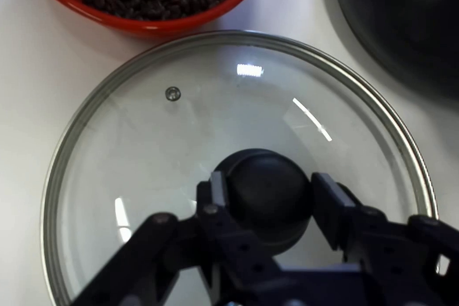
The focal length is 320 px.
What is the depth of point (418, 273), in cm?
8.8
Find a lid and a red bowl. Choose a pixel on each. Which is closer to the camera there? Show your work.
Lid: at (226, 91), depth: about 23.5 cm
Red bowl: at (144, 28), depth: about 18.1 cm
Compare the depths: 18.1 < 23.5
Answer: red bowl
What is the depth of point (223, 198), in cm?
13.9
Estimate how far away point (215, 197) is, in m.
0.14
